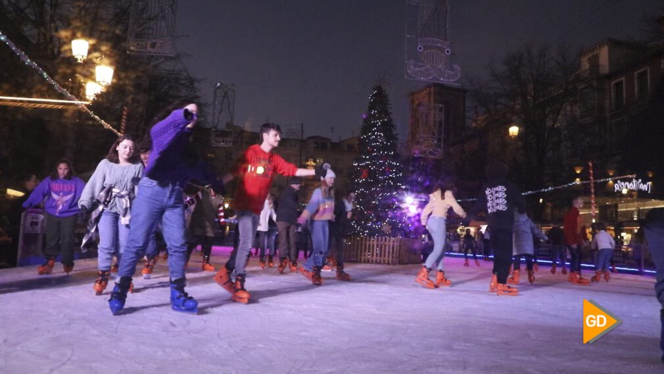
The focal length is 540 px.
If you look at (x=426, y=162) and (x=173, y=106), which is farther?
(x=426, y=162)

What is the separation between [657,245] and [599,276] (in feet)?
29.4

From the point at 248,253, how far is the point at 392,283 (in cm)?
379

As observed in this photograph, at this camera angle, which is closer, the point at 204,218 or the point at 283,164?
the point at 283,164

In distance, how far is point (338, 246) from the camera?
363 inches

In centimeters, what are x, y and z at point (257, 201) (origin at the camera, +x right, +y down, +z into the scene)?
(-77, 15, 557)

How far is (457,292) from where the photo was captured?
24.9 feet

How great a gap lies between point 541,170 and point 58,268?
25.8 metres

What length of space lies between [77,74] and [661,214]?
12.9 meters

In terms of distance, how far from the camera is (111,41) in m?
18.7

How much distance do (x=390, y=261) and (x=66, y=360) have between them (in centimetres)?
1411

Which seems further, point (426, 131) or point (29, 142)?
point (29, 142)

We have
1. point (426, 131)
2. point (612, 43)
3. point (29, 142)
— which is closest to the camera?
point (426, 131)

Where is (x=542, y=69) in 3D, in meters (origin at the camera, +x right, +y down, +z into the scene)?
(11.74, -6.56, 30.33)

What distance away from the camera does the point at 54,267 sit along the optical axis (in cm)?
964

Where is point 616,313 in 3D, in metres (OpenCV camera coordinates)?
(3.16, 1.40, 6.03)

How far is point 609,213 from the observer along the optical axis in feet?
103

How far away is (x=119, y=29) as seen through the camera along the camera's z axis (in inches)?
751

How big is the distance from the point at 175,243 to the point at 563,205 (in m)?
30.8

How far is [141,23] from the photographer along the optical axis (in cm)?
1260

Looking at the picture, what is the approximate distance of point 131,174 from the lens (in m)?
5.98

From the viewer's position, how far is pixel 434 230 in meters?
8.28

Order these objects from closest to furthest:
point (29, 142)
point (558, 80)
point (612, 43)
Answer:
point (29, 142) → point (558, 80) → point (612, 43)
